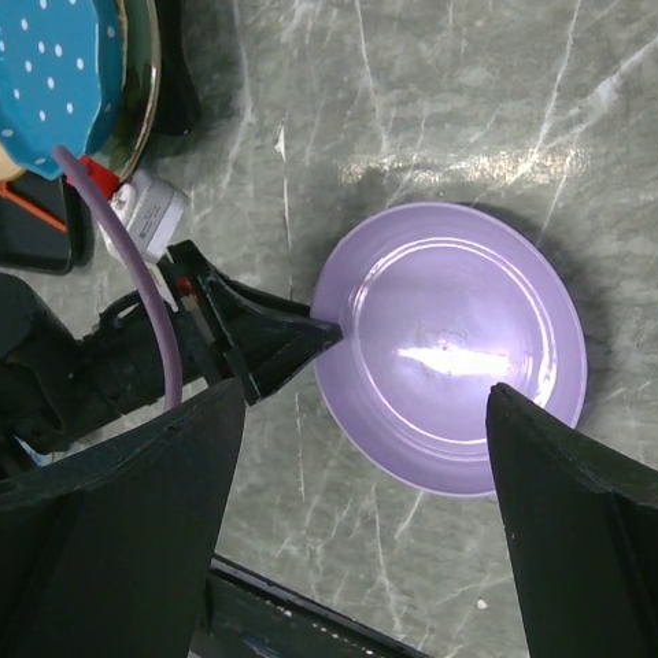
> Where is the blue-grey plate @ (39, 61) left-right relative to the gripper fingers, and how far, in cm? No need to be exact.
Close to 26 centimeters left.
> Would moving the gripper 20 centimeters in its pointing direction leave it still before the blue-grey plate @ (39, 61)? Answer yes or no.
Yes
